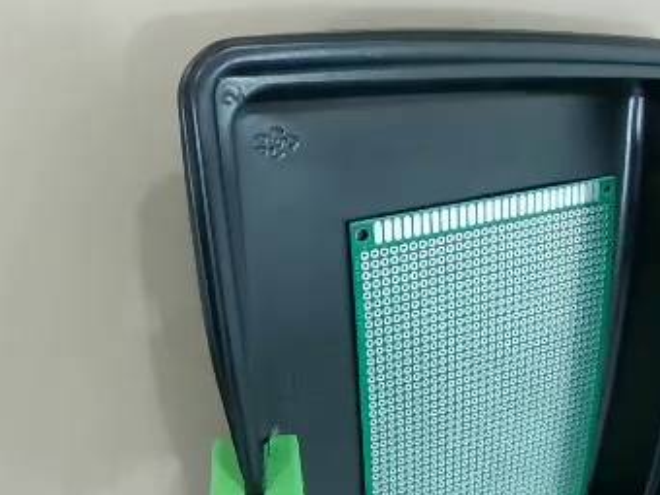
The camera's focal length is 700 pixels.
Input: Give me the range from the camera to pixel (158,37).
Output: Maybe 14.2 cm.
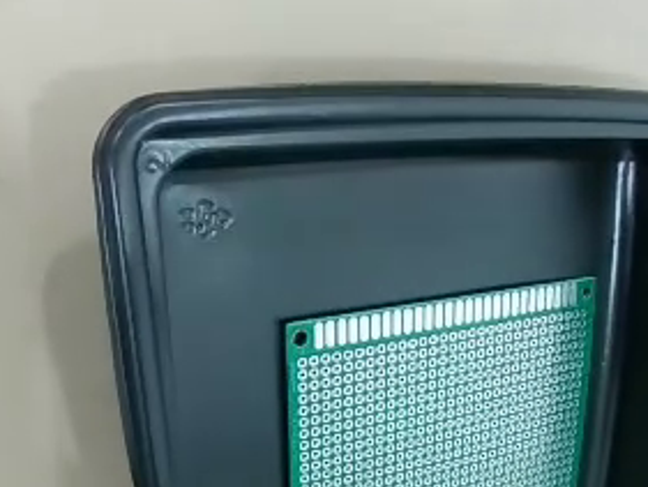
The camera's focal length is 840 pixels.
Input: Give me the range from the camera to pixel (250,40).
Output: Maybe 15.1 cm.
